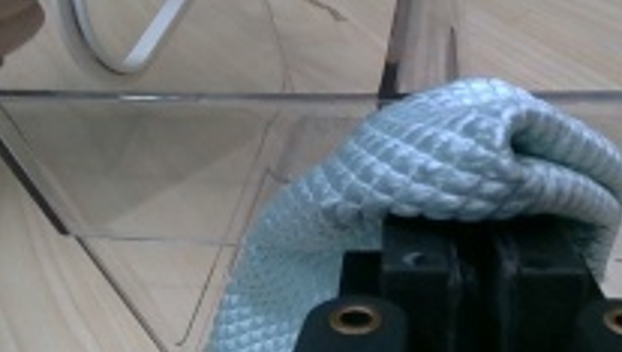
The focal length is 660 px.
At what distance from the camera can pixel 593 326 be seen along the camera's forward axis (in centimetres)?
6.5

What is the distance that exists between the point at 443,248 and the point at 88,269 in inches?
8.44

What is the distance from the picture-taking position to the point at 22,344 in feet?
0.809

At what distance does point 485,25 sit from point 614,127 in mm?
260

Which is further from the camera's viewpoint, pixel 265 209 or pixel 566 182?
pixel 265 209

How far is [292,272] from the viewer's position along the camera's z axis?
11.1 centimetres

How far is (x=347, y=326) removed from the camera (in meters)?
0.070

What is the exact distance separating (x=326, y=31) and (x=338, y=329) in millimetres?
299

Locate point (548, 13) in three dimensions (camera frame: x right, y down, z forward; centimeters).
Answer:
(12.3, -8.4, 32.6)

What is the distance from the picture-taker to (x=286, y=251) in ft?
0.360

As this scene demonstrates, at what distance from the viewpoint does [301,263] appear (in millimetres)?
109

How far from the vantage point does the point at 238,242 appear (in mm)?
118

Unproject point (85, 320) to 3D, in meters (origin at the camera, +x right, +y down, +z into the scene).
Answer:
(-0.080, 0.052, 0.247)

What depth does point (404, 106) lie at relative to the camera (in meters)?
0.089

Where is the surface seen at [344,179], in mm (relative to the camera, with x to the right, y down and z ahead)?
(5, 0, 91)

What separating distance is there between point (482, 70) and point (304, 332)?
0.257m

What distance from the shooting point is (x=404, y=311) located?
0.248 feet

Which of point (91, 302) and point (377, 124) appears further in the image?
point (91, 302)

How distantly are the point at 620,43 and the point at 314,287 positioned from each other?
0.825 ft

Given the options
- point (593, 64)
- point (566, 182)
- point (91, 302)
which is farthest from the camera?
point (593, 64)

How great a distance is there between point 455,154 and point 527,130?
0.035ft

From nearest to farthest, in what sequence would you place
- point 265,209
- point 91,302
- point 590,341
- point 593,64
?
1. point 590,341
2. point 265,209
3. point 91,302
4. point 593,64

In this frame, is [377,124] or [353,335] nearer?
[353,335]
